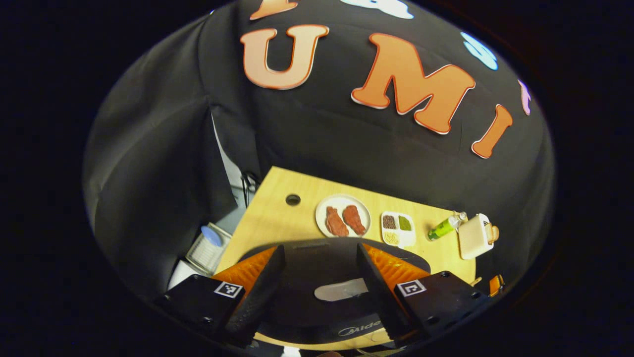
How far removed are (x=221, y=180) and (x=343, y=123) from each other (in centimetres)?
88.2

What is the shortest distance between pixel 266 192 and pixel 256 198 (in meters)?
0.05

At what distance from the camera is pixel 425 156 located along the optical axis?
18.77 inches

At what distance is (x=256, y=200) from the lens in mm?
564

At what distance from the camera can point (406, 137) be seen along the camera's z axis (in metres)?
0.46

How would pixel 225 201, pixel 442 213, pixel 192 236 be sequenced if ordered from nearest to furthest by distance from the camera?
pixel 442 213
pixel 192 236
pixel 225 201

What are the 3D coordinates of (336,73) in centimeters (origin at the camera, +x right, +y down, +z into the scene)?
(5.6, -34.3, 34.8)

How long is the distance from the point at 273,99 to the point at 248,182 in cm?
79.5

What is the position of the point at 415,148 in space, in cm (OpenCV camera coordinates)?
(35.4, -13.1, 47.3)

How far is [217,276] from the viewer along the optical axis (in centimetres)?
7.1

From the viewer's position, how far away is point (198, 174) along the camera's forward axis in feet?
2.22

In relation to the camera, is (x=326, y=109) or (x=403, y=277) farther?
(x=326, y=109)

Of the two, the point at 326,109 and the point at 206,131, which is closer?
the point at 326,109

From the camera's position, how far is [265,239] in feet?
1.49

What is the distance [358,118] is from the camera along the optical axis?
17.80 inches

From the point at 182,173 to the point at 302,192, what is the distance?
56.5cm

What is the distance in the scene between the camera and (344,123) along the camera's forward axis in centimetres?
48.6

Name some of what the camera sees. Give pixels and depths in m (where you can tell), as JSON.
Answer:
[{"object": "white toaster", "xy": [474, 236]}, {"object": "rice cooker", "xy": [317, 302]}, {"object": "green bottle", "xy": [444, 227], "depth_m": 0.422}]
